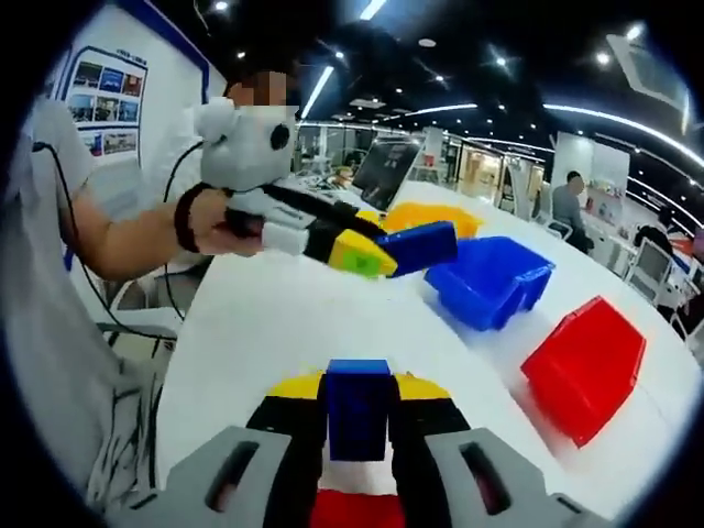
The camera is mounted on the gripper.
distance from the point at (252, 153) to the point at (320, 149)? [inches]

~232.3 inches

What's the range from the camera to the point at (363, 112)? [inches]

~197.3 inches

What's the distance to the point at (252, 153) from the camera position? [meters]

~0.142 meters

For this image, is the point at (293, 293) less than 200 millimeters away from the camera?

no

